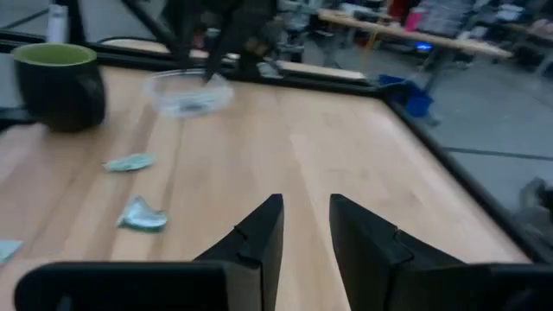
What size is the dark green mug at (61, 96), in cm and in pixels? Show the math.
True span ≈ 13.2 cm
Endpoints: (54, 42), (67, 132)
Span in pixels = √((67 − 54)² + (132 − 42)²) = 91 px
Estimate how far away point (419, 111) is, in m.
2.73
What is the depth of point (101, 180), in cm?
35.4
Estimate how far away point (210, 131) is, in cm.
48.3
